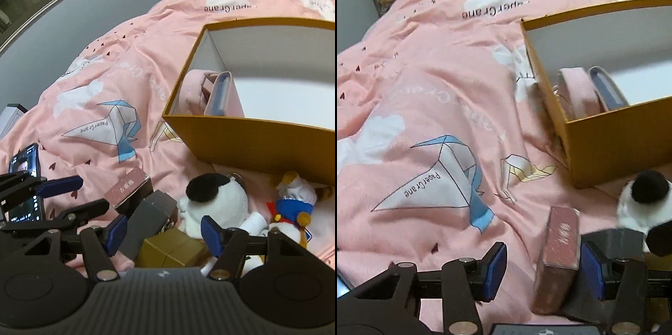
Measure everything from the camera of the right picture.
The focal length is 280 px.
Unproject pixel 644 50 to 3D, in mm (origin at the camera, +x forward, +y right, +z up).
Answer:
(403, 233, 208)

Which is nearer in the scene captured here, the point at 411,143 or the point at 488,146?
the point at 411,143

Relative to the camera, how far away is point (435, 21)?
614 millimetres

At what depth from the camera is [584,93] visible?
24.3cm

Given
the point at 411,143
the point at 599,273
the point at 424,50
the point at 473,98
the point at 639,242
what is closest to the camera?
the point at 599,273

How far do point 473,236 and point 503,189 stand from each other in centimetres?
7.8

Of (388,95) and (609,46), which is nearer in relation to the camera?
(388,95)

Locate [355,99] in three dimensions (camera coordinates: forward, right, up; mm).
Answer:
(465, -290, 130)

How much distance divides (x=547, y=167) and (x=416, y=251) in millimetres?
196

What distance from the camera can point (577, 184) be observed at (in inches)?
11.95

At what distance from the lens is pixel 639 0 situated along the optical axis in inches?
12.80

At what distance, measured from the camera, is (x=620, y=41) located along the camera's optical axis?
0.388 m

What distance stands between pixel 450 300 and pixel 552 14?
0.377m

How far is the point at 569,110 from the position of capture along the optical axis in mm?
253

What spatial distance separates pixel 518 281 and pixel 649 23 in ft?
1.380

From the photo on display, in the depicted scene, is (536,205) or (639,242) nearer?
(639,242)

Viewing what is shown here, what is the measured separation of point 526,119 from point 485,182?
0.397ft

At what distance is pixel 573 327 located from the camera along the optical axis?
0.058m

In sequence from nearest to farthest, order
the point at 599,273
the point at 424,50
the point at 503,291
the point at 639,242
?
1. the point at 599,273
2. the point at 639,242
3. the point at 503,291
4. the point at 424,50

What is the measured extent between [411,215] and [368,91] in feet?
1.196

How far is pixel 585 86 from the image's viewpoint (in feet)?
0.806

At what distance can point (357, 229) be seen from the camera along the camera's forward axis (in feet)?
0.611

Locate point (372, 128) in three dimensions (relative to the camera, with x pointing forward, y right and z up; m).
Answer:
(0.280, -0.146, 0.044)
